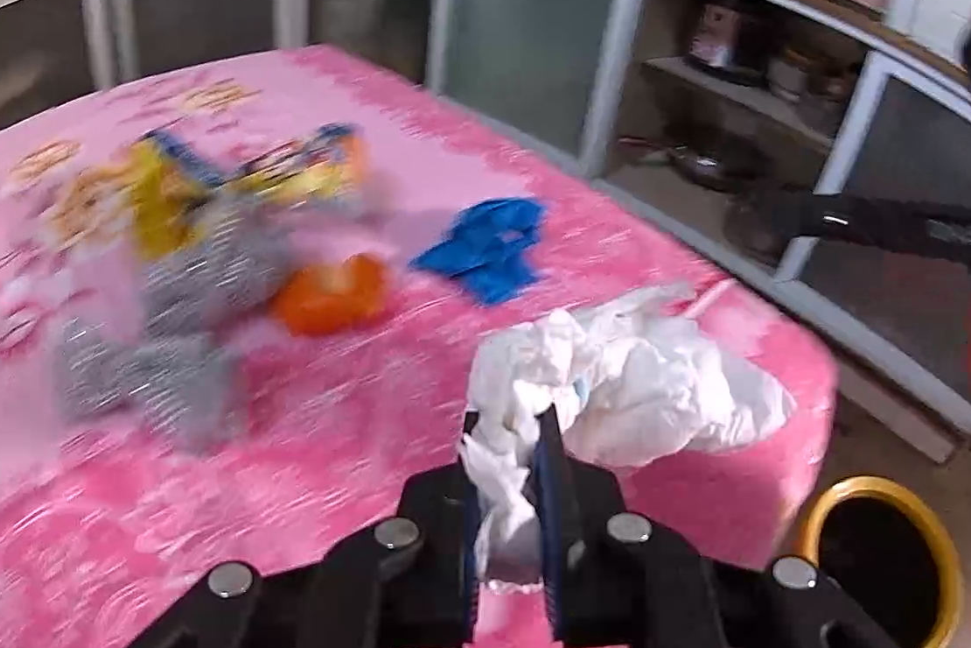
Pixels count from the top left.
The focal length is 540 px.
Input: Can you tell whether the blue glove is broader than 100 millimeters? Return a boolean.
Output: False
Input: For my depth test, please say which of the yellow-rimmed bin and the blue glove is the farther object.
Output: Between the yellow-rimmed bin and the blue glove, the object deeper in the scene is the yellow-rimmed bin.
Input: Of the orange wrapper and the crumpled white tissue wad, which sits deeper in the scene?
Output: Between the orange wrapper and the crumpled white tissue wad, the more distant from the lens is the orange wrapper.
